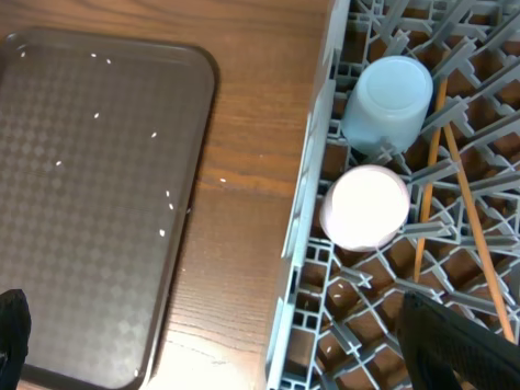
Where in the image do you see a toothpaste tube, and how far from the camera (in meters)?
toothpaste tube not found

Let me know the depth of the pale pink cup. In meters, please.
0.274 metres

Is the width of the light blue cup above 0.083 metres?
no

